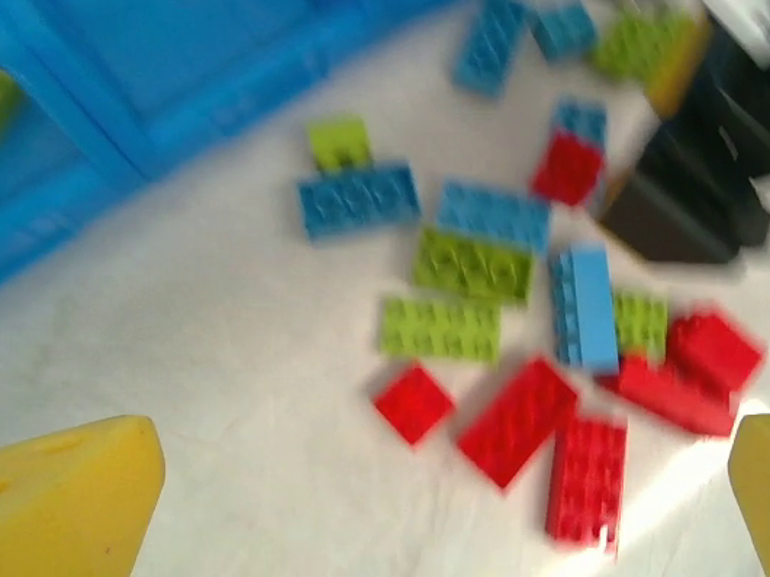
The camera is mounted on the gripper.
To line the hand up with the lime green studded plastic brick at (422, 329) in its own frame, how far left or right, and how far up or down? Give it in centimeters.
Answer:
left by 1.0 cm / down by 10.8 cm
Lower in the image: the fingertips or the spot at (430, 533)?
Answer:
the spot at (430, 533)
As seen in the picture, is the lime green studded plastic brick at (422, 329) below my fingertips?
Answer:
no
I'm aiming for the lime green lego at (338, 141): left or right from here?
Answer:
left
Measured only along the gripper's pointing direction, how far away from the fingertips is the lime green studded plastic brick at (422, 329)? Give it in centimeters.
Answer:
18.2 cm
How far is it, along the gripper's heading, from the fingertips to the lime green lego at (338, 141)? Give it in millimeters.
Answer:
231 mm
